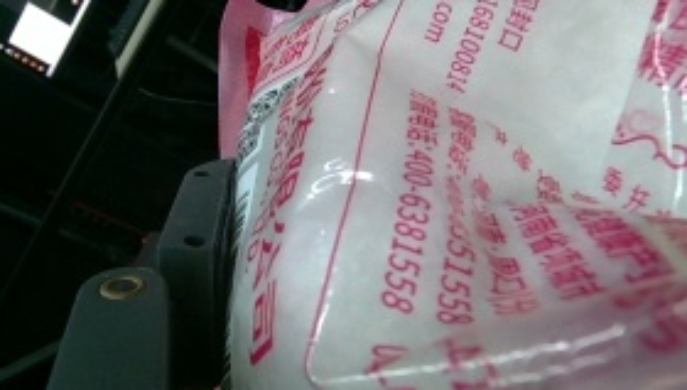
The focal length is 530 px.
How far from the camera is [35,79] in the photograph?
154.6cm

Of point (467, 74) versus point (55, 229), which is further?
point (55, 229)

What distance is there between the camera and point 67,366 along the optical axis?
0.057 m

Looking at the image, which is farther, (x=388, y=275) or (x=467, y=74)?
(x=467, y=74)

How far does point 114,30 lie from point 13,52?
301mm

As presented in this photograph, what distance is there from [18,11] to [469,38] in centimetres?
171.8

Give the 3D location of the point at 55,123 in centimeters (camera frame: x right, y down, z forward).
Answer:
(-94.3, -23.4, 164.4)

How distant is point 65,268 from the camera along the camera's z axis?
4.420 ft

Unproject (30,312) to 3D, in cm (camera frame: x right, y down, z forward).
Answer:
(-79.7, 30.1, 126.2)

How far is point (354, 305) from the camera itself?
7.1 cm

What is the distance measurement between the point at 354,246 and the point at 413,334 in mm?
14

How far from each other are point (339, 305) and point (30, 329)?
1474mm

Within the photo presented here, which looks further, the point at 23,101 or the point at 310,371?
the point at 23,101

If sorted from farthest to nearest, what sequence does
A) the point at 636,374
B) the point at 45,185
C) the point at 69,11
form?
1. the point at 45,185
2. the point at 69,11
3. the point at 636,374

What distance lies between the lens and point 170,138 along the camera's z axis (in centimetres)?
197.0

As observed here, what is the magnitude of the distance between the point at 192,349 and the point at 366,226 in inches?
1.30

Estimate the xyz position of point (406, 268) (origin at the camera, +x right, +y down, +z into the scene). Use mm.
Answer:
(8, 10, 74)

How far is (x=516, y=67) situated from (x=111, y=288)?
0.082 metres

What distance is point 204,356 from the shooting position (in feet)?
0.263

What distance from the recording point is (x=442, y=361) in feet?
0.217

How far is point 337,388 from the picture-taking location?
0.218 ft

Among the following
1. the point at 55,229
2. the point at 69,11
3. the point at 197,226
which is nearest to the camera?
the point at 197,226

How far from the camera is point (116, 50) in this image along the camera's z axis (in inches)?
57.67
